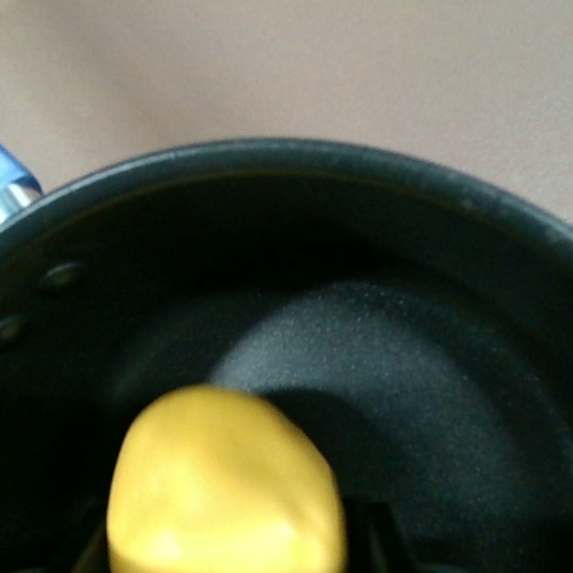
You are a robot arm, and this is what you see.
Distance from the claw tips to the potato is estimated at 5 cm.
